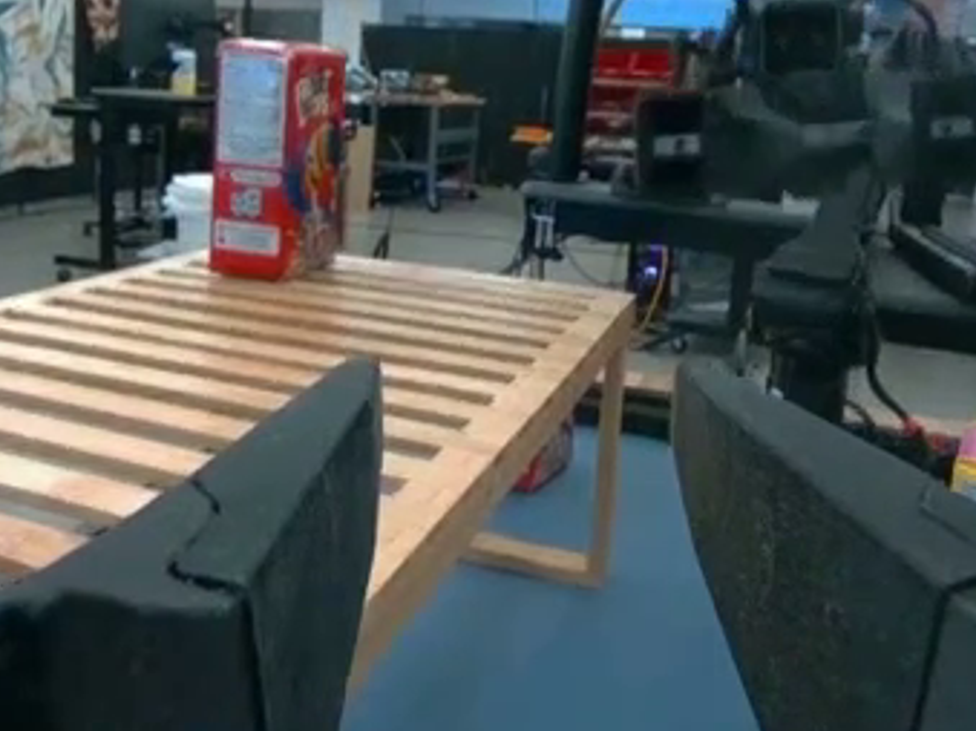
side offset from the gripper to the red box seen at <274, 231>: 10 centimetres to the left
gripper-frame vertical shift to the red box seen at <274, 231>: 10 centimetres down
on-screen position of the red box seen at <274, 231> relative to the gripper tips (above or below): above
